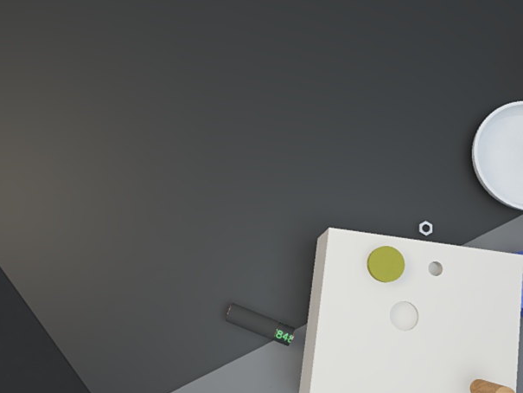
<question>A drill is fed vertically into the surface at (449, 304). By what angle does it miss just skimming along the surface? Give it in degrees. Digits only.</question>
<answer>90</answer>
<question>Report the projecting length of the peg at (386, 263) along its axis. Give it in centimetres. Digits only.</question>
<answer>0.6</answer>
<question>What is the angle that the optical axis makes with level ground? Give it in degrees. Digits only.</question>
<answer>79</answer>
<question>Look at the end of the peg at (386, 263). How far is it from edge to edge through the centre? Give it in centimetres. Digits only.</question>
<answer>2.3</answer>
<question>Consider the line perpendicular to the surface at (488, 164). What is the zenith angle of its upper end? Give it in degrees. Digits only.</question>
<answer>0</answer>
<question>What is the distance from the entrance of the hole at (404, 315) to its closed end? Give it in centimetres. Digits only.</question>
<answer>0.4</answer>
